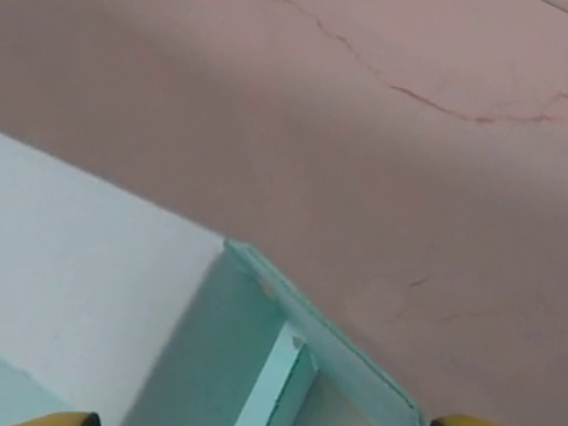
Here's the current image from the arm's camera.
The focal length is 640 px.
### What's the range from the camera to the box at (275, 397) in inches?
Approximately 7 in.

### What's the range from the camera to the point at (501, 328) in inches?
Approximately 8 in.

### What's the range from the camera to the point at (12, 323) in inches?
Approximately 5 in.

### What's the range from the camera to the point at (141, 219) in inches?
Approximately 5 in.

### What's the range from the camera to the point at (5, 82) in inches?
Approximately 11 in.

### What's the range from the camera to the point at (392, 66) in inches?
Approximately 10 in.

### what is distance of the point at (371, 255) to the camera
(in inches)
Approximately 9 in.

